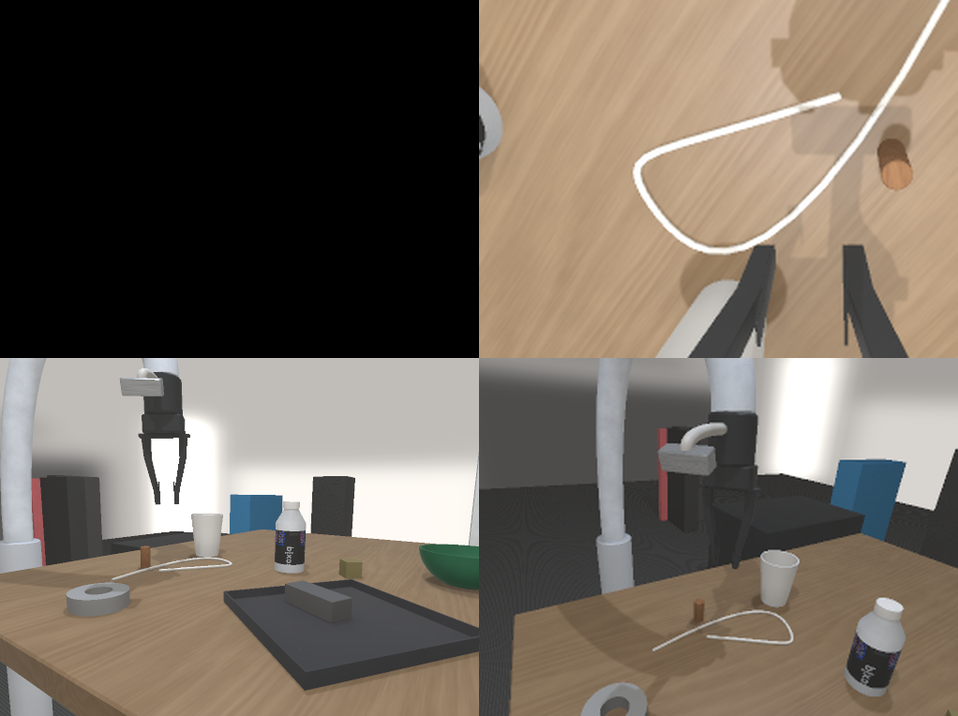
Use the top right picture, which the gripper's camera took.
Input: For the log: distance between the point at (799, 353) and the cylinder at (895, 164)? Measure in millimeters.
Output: About 184 mm.
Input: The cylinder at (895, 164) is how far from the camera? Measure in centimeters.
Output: I'd estimate 23.9 cm.
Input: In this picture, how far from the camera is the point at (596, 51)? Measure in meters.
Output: Close to 0.300 m.
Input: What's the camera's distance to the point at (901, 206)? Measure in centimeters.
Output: Its depth is about 28.9 cm.
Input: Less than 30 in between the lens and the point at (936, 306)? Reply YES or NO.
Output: YES
